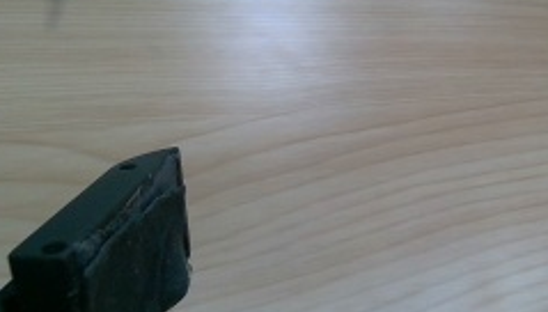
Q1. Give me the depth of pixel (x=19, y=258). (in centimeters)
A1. The camera is 6.6 centimeters from pixel (x=19, y=258).

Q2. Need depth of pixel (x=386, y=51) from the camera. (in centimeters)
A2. I'd estimate 20.7 centimeters.

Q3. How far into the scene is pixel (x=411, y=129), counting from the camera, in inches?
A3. Close to 7.0 inches.

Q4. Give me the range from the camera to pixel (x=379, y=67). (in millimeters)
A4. Its depth is about 199 millimeters.

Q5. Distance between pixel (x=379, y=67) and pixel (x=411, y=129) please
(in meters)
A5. Approximately 0.035 meters.

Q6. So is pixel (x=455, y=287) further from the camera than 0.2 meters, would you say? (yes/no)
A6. No.

